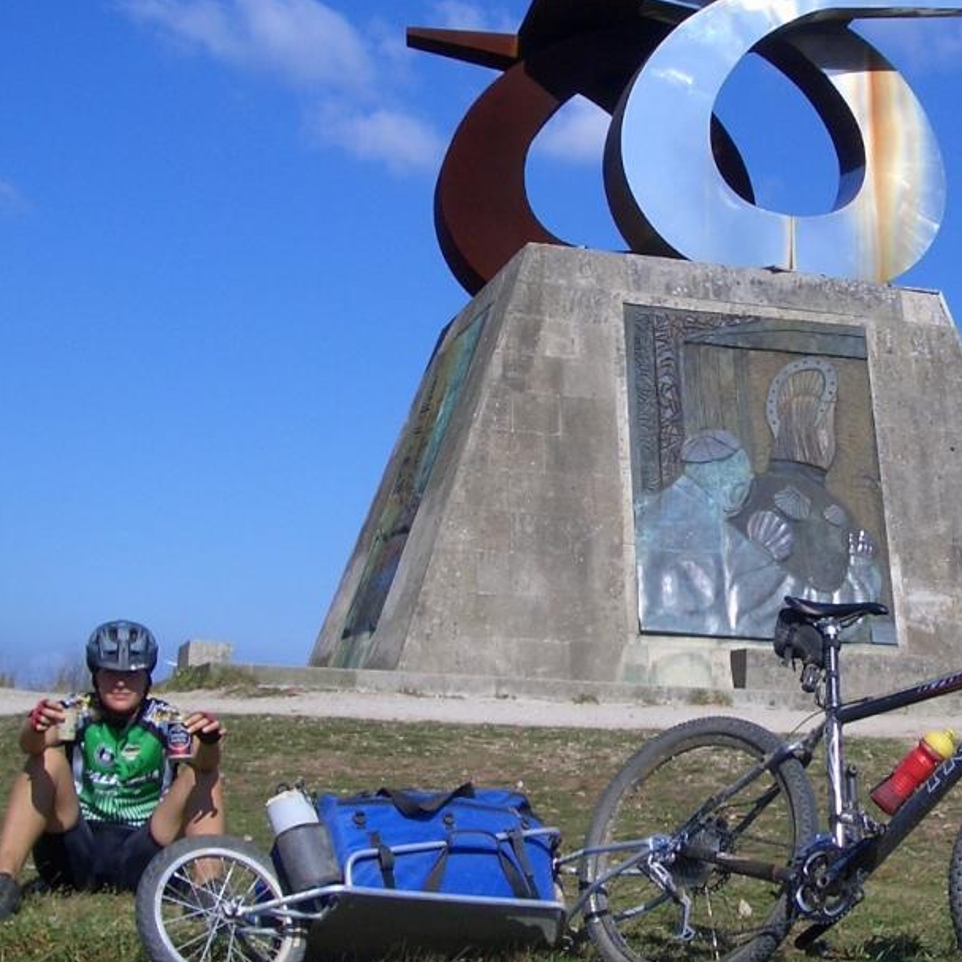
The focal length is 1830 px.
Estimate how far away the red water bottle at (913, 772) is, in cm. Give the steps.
Endpoints: (877, 807), (953, 731)
True size ≈ 24.5 cm
Apparent size = sqrt((953 - 877)^2 + (807 - 731)^2) = 107 px
Distance from the camera = focal length * true size / apparent size = 1830 * 24.5 / 107 = 419.0 cm
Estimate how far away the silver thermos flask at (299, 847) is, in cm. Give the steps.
Endpoints: (280, 790), (315, 889)
True size ≈ 23.6 cm
Apparent size = sqrt((315 - 280)^2 + (889 - 790)^2) = 105 px
Distance from the camera = focal length * true size / apparent size = 1830 * 23.6 / 105 = 411.3 cm
